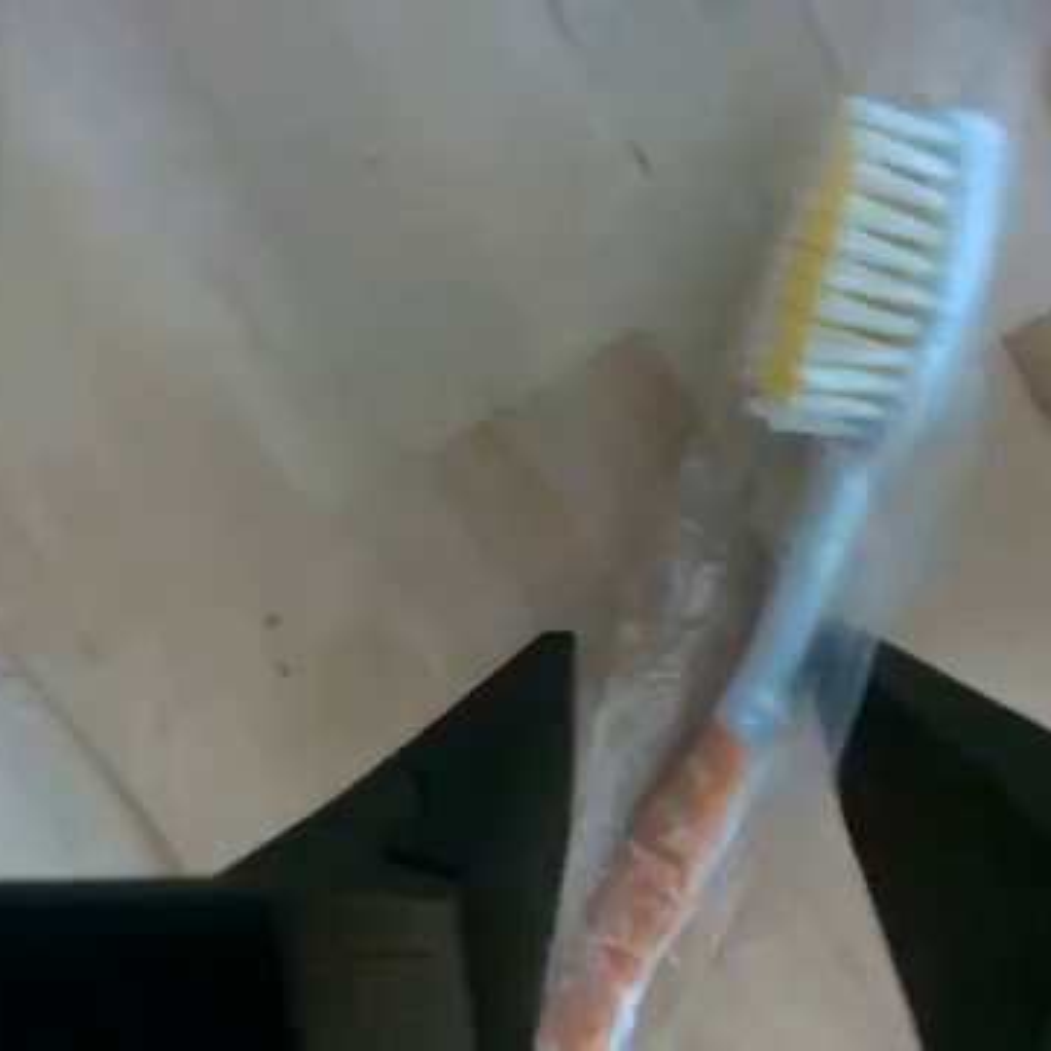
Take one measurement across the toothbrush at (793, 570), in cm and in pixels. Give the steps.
Real size ≈ 8.8 cm
Opposite edges: (682, 926), (934, 121)
Size in the image = √((934 − 682)² + (926 − 121)²) = 844 px
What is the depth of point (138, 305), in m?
0.100
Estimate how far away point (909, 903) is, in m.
0.085
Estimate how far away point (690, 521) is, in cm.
9.8
